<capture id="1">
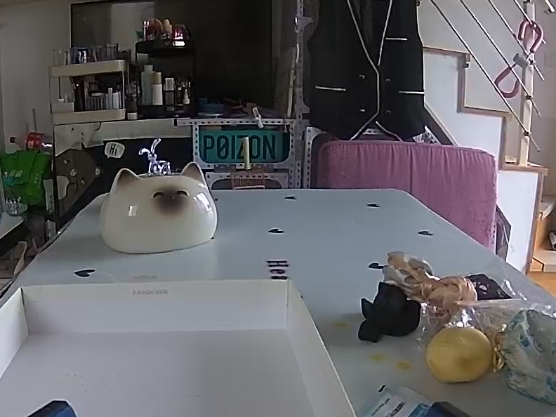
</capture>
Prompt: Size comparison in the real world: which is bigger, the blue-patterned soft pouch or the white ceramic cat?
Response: white ceramic cat

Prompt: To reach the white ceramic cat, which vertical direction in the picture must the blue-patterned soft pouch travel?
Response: up

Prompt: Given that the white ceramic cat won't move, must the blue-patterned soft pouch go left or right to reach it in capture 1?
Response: left

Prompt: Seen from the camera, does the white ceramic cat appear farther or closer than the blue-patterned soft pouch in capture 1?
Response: farther

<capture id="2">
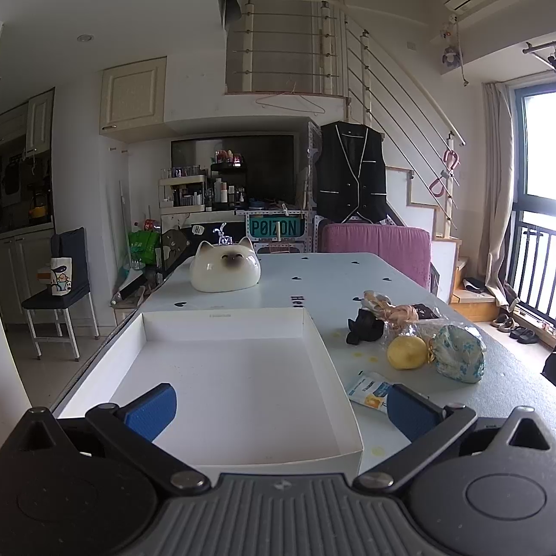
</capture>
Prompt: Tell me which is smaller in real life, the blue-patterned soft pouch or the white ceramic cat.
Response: blue-patterned soft pouch

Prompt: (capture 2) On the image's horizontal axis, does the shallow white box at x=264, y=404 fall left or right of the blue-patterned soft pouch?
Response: left

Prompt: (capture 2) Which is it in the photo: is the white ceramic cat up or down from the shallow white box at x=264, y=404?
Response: up

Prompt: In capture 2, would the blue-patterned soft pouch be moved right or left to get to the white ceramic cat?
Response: left

